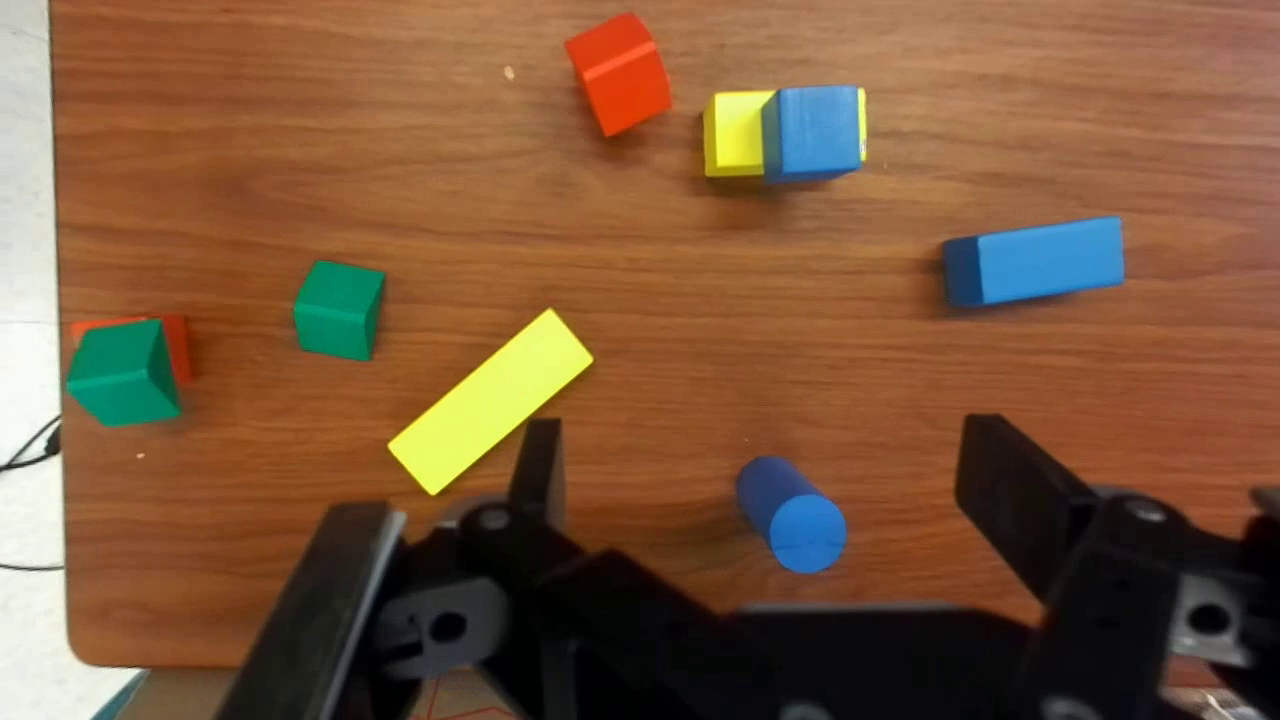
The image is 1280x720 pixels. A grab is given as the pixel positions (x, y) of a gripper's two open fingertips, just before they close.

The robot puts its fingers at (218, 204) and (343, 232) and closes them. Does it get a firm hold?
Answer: No

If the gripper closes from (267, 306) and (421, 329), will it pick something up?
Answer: Yes

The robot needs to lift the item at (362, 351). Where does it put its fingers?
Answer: [[283, 299], [405, 325]]

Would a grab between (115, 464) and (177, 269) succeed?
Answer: Yes

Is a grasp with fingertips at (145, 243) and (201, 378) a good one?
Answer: No

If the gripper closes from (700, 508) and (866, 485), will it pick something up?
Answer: Yes

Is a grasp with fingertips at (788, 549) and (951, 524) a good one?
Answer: No

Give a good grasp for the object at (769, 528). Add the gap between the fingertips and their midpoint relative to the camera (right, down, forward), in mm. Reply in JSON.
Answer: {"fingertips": [[737, 544], [832, 469]], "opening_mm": 53, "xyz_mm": [62, 64, 321]}

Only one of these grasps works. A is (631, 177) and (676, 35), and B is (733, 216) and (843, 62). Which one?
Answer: B

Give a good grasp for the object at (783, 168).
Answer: [[764, 212], [784, 66]]

